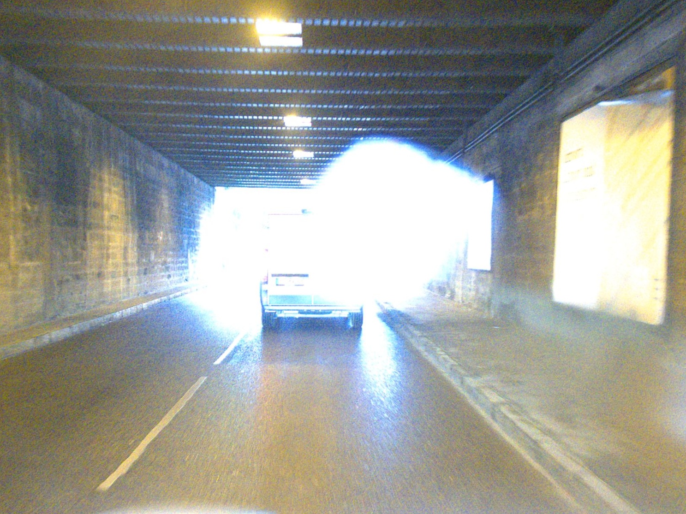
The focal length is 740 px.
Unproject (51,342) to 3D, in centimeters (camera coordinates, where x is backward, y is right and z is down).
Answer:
(-1192, -466, 130)

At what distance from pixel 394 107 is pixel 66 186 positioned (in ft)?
25.1

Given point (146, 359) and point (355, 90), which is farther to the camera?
point (355, 90)

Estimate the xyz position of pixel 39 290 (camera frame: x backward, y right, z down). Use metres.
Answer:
(-13.28, -5.41, 0.57)

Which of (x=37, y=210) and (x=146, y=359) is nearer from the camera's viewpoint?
(x=146, y=359)

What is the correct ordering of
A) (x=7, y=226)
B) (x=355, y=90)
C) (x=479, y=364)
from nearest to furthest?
(x=479, y=364), (x=7, y=226), (x=355, y=90)

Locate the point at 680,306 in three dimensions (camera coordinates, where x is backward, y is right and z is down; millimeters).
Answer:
(-7379, 3345, 469)

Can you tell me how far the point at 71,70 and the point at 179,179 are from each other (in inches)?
472

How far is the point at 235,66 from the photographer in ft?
43.5

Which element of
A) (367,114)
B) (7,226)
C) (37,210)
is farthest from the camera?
(367,114)

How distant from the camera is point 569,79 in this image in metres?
11.1

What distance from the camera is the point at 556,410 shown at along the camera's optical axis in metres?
6.45

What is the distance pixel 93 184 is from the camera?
16542mm

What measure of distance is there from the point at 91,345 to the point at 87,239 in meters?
5.03

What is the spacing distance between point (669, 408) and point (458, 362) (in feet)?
10.1

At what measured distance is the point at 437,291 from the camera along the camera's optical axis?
2252 cm

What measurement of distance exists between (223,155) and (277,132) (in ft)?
16.3

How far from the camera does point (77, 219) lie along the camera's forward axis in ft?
50.4

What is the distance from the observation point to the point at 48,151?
13.8m

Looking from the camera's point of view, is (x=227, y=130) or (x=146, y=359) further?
(x=227, y=130)

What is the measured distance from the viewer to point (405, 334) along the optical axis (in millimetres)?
13092

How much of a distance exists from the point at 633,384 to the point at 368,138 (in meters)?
15.8

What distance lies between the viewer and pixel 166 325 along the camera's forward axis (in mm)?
14699
